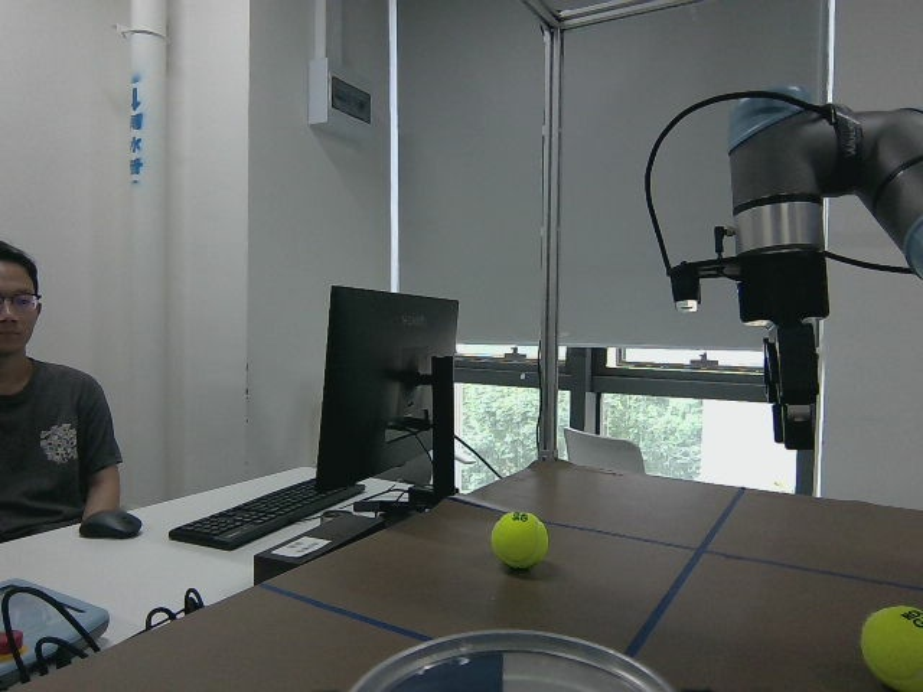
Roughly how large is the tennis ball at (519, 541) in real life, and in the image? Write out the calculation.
Real size ≈ 6.5 cm
Endpoints: (519, 512), (519, 568)
Size in the image = 568 − 512 = 56 px
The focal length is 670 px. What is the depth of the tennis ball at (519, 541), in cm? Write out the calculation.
Distance = focal length × real size ÷ size in the image = 670 × 6.5 ÷ 56 = 77.8 cm
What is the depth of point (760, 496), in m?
1.155
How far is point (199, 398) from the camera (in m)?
2.407
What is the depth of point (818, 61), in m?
2.250
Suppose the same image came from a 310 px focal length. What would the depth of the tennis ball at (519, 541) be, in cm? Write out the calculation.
Distance = focal length × real size ÷ size in the image = 310 × 6.5 ÷ 56 = 36.0 cm
